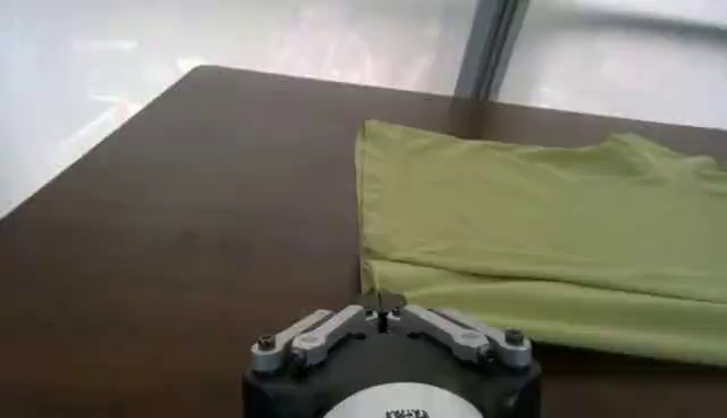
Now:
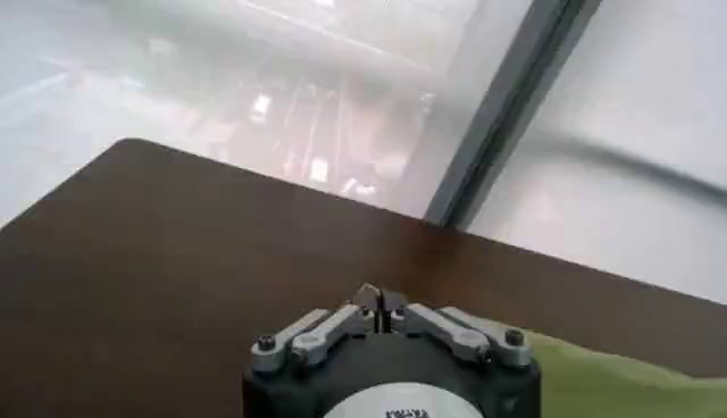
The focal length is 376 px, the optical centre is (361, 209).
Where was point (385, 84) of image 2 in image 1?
out of view
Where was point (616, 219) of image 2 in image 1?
[635, 82]
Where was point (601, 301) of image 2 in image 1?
[610, 129]
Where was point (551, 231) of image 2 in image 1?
[572, 106]
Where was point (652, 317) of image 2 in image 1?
[661, 135]
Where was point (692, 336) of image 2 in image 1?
[701, 144]
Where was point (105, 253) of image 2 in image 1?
[206, 119]
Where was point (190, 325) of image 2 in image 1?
[273, 146]
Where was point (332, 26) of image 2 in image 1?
out of view
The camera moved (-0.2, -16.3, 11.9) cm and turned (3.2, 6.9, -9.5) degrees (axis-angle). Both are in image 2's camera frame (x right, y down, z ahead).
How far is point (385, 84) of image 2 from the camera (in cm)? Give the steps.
In image 1: out of view, so can't triangulate
Depth by eye ≈ 62.4 cm
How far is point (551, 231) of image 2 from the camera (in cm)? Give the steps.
In image 1: (572, 106)
Lens distortion: small
Without the rotation = (572, 106) rotated by (-3.2, -6.9, 9.5) degrees = (525, 163)
Parallax in y = 163 − 231 = -68 px
Pixels from centre = 163 − 209 = -46 px
Depth = (focal length × move down − pixels from centre × move ahead) / parallax = (376 × (-16.3) − (-46) × 11.9) / (-68) = (-6128.8 − (-547.4)) / (-68) = -5581.4 / (-68) = 82.1 cm
